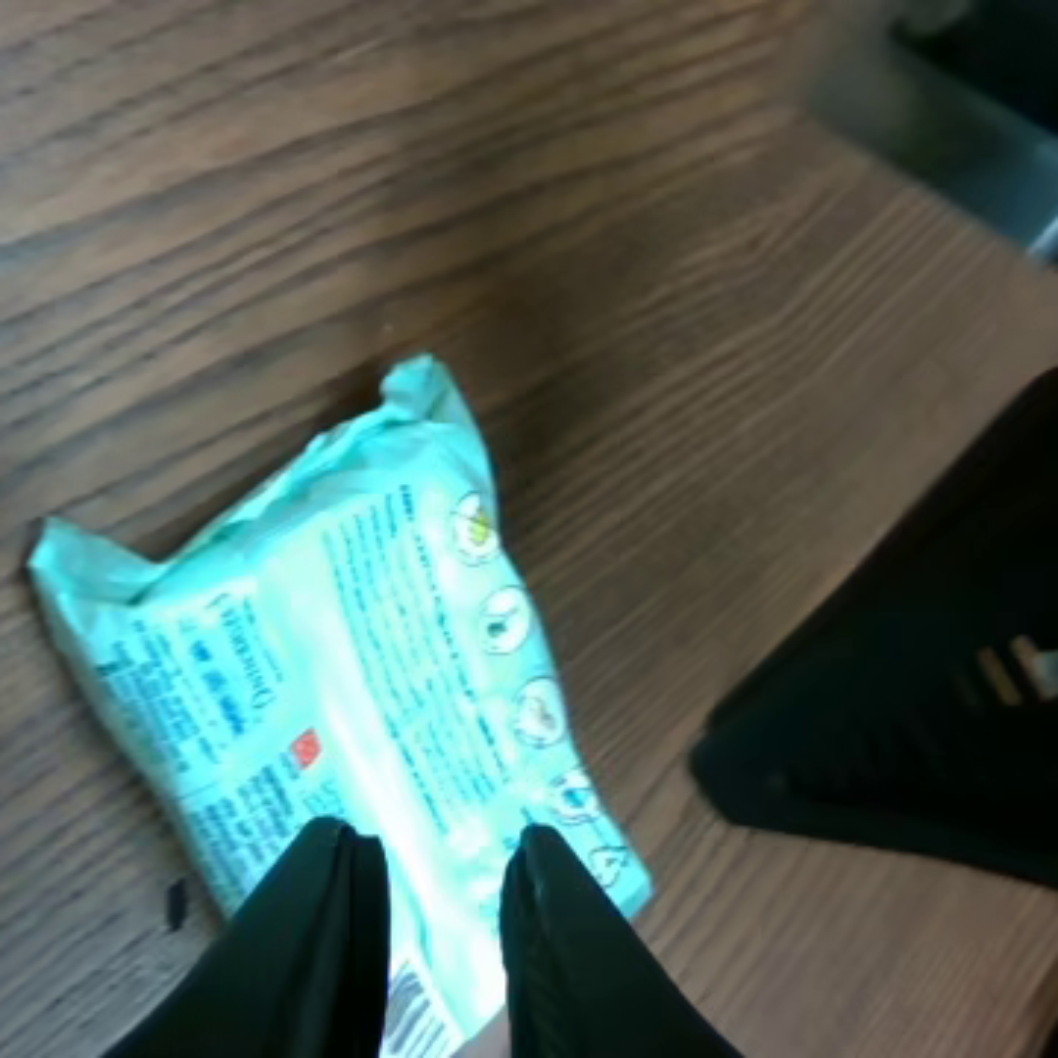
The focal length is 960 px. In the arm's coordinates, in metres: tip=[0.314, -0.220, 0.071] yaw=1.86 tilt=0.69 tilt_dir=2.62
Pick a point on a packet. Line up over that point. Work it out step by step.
Packet: at (310, 665)
Where the gripper would land: (239, 756)
Error right in the picture ≈ 0.011 m
Error up in the picture ≈ 0.012 m
Picture right, in the arm's axes = (cos(yaw), sin(yaw)) = (cos(1.86), sin(1.86)) = (-0.285, 0.958)
Picture up, in the arm's axes = (-sin(yaw), cos(yaw)) = (-0.958, -0.285)
Move = error right * picture right + error up * picture up = 0.011 * (-0.285, 0.958) + 0.012 * (-0.958, -0.285) = (-0.015, 0.007) m
Target = tip + move = (0.314, -0.220) + (-0.015, 0.007) = (0.299, -0.213) m
Length of the move = sqrt((-0.015)^2 + 0.007^2) = 0.017 m
Already lined up (within 0.02 m)? 0.017 < 0.02, so yes
